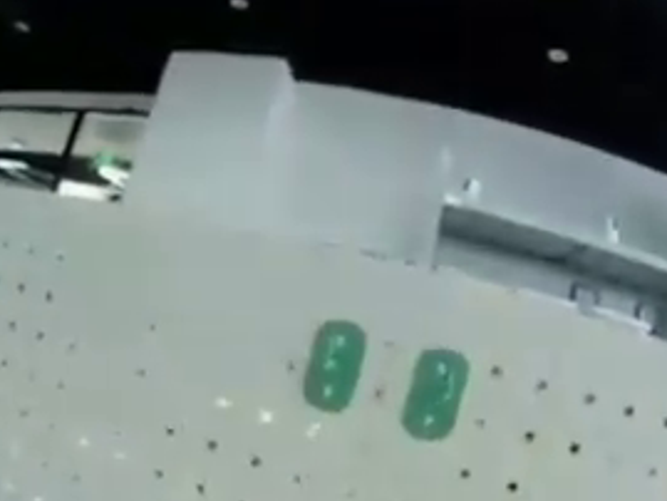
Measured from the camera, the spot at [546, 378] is 24cm away.
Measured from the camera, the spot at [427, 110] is 292cm away.
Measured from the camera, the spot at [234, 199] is 277cm away.
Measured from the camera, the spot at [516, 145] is 280cm away.
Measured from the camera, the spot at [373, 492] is 24cm away.
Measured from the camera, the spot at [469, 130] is 286cm away.
